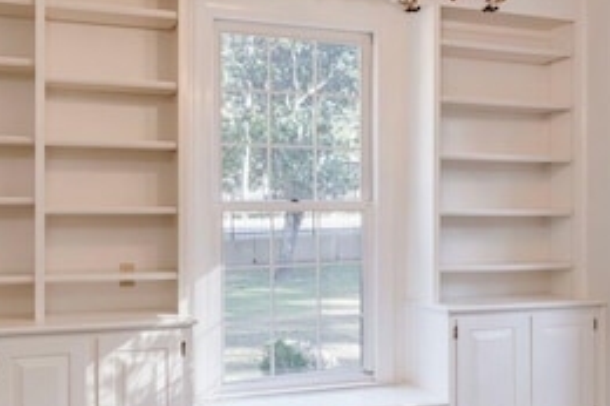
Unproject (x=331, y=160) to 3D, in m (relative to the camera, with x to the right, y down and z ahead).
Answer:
(0.15, -0.23, 4.06)

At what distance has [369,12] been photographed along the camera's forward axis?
407 centimetres

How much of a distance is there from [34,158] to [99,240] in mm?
496

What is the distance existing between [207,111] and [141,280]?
3.03 ft

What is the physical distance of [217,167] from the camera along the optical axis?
381 cm

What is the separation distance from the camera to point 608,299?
4.11 metres

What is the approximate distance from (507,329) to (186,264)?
1.78 m

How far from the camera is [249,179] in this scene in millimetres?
3902

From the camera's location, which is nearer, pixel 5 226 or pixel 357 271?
pixel 5 226

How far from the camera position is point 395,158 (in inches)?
163

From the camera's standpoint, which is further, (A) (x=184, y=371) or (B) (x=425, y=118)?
(B) (x=425, y=118)

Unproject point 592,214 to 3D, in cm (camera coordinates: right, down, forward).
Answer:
(170, 7, 424)

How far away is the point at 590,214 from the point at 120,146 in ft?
8.87

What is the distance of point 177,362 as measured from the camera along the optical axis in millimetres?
3366

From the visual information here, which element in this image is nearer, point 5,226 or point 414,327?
point 5,226

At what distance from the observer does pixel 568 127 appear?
172 inches

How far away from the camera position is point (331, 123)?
4074 mm

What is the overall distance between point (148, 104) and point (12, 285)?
3.60ft

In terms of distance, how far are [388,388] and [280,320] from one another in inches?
28.6

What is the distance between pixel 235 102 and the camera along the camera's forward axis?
12.7 ft

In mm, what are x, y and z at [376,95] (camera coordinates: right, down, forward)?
(406, -602, 4103)
